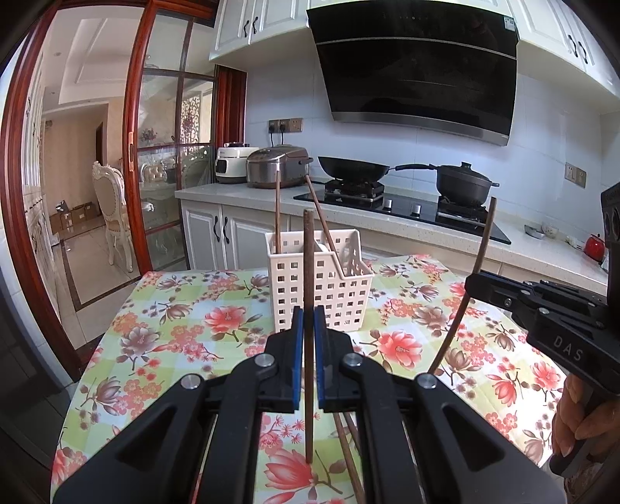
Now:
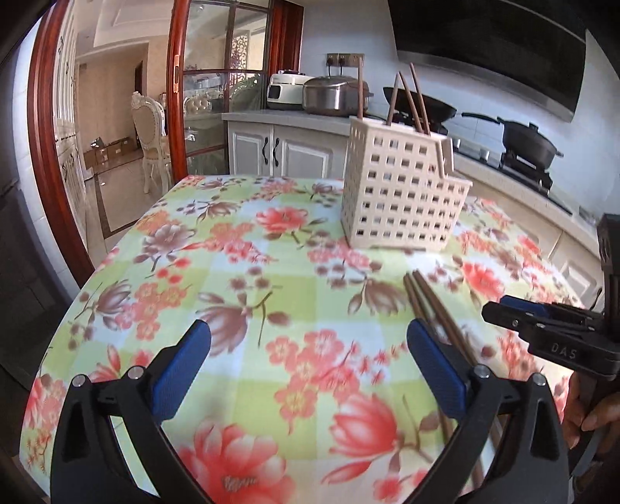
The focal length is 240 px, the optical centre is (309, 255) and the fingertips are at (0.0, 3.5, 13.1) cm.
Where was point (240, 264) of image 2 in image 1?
[196, 363]
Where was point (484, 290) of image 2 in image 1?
[398, 357]
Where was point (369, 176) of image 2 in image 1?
[278, 291]
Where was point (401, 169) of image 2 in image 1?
[304, 282]
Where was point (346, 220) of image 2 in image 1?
[273, 318]
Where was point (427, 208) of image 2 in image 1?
[335, 303]
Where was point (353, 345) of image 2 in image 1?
[277, 418]
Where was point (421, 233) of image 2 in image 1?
[335, 321]
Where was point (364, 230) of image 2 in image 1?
[285, 328]
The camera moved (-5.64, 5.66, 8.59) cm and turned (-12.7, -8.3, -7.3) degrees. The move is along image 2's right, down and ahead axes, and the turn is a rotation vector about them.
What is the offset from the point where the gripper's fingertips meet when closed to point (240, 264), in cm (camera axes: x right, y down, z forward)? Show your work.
Same point in image 1: (196, 363)
Lens distortion: too large to triangulate
Depth by eye ≈ 25.3 cm
Right of the camera ≈ -7.4 cm
Down from the camera ≈ 1.1 cm
Offset = (right, down, depth) - fingertips = (-7.4, 1.1, 25.3) - (0.0, 3.5, 13.1) = (-7.4, -2.4, 12.2) cm
Between the fingers? no
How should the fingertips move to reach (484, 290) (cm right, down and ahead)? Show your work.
Same point in image 1: (398, 357)
Lens distortion: too large to triangulate
Depth by eye ≈ 24.3 cm
Right of the camera ≈ 22.3 cm
Down from the camera ≈ 4.5 cm
Offset = (right, down, depth) - fingertips = (22.3, 4.5, 24.3) - (0.0, 3.5, 13.1) = (22.3, 1.0, 11.2) cm
Between the fingers? no
